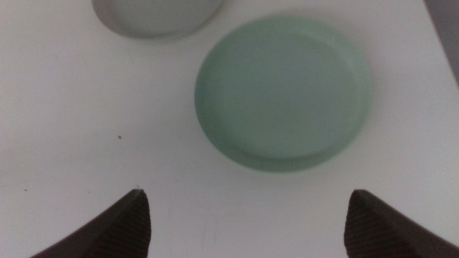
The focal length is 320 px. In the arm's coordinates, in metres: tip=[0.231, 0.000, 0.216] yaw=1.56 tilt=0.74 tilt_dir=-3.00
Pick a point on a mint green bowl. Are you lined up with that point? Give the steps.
Mint green bowl: pixel (282, 93)
Going straight down, the gripper lands at: (265, 244)
Error right in the picture ≈ 0.025 m
Error up in the picture ≈ 0.156 m
Picture right, in the arm's axes = (cos(yaw), sin(yaw)) = (cos(1.56), sin(1.56)) = (0.011, 1.000)
Picture up, in the arm's axes = (-sin(yaw), cos(yaw)) = (-1.000, 0.011)
Move = error right × picture right + error up × picture up = 0.025 × (0.011, 1.000) + 0.156 × (-1.000, 0.011) = (-0.156, 0.027) m
New position = tip + move = (0.231, 0.000) + (-0.156, 0.027) = (0.075, 0.027) m
Distance to move = √((-0.156)² + 0.027²) = 0.158 m
Lined up (within 0.02 m)? 0.158 ≥ 0.02, so no
